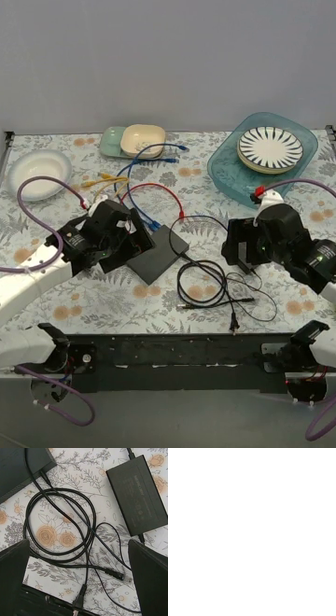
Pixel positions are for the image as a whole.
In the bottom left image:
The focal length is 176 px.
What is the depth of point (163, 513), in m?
0.241
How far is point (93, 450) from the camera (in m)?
0.295
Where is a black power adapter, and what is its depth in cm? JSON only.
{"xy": [137, 494], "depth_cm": 24.8}
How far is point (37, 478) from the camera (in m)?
0.321
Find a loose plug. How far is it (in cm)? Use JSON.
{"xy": [117, 574], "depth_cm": 29.4}
